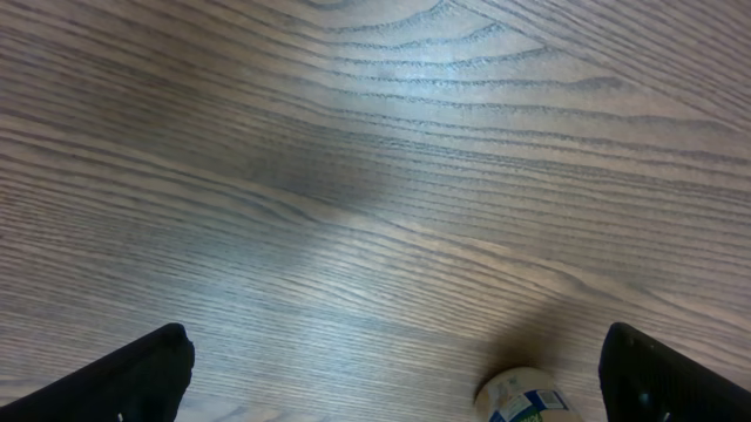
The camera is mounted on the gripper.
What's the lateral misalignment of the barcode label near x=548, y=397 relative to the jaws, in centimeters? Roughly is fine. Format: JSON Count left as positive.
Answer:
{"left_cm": -12}
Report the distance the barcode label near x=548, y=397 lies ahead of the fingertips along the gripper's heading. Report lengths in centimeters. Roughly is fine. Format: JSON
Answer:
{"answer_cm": 11}
